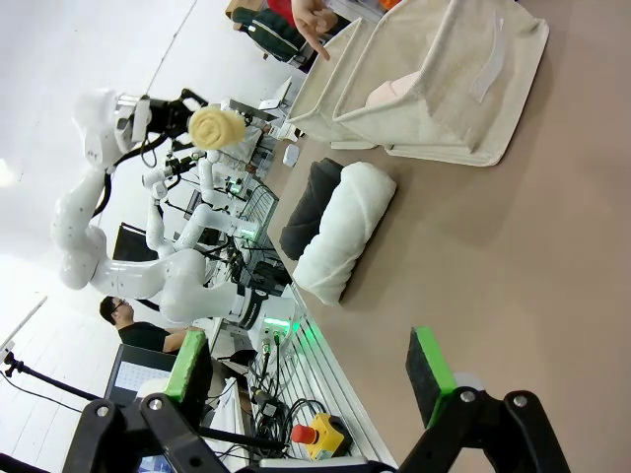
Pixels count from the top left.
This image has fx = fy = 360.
Input: From the camera, how far is the spot at (251, 279)? [m] Number only.
Output: 2.106
Input: what is distance of the spot at (543, 286) to the camera
[m] Number only.
Output: 0.252
Input: From the camera, how far is the spot at (450, 34)? [m] Number only.
Output: 0.284
Input: Which is closest to the camera between the spot at (379, 379) and the spot at (206, 62)?
Output: spot at (379, 379)
Input: Who's closer to the camera, the spot at (95, 312) or the spot at (397, 348)?
Output: spot at (397, 348)
Input: Measure the straight-line distance from the spot at (95, 312) to the spot at (379, 379). [m] Number only.
Output: 5.339
